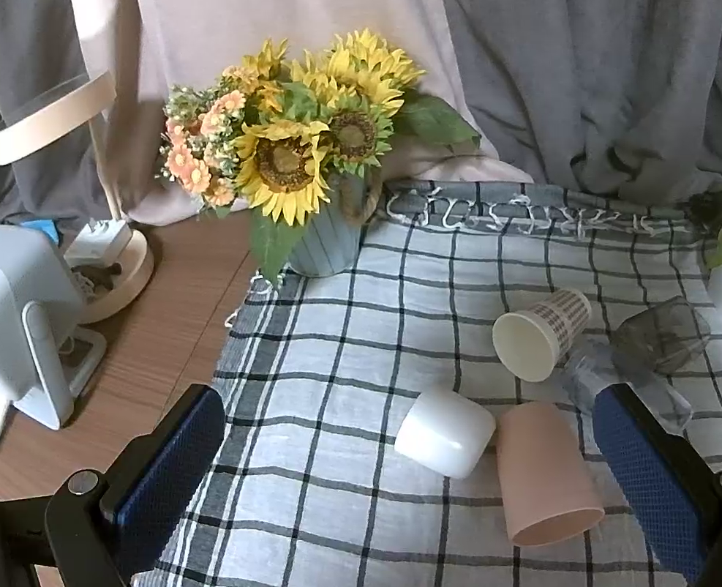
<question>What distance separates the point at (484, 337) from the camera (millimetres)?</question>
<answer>The camera's distance to the point at (484, 337) comes out to 464 mm.</answer>
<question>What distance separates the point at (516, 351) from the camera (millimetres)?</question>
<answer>The camera's distance to the point at (516, 351) comes out to 412 mm.</answer>
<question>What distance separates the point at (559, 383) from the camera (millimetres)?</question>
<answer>The camera's distance to the point at (559, 383) comes out to 411 mm.</answer>
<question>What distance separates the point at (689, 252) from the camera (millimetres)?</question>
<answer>The camera's distance to the point at (689, 252) comes out to 507 mm.</answer>
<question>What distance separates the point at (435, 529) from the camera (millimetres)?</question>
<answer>The camera's distance to the point at (435, 529) comes out to 326 mm.</answer>
